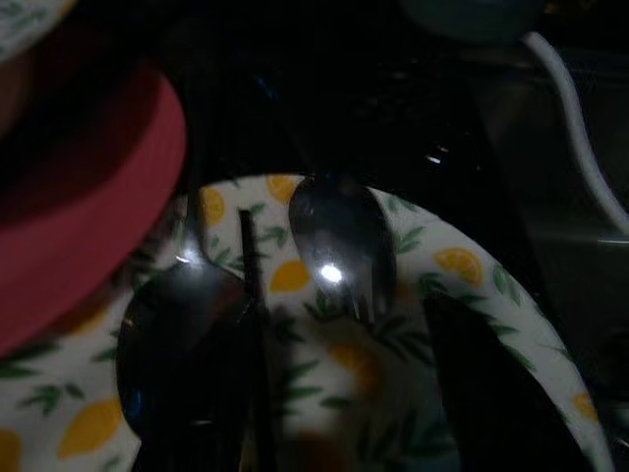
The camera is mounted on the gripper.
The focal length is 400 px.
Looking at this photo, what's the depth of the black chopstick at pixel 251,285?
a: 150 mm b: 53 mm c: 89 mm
a
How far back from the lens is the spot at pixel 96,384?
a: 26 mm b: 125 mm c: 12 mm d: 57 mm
b
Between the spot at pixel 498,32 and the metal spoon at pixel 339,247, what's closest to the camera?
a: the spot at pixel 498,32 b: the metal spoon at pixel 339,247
b
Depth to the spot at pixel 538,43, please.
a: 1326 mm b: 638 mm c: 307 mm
c
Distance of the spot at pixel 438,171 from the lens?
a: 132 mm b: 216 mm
b
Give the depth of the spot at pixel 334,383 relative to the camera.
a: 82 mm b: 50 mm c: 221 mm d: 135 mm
d
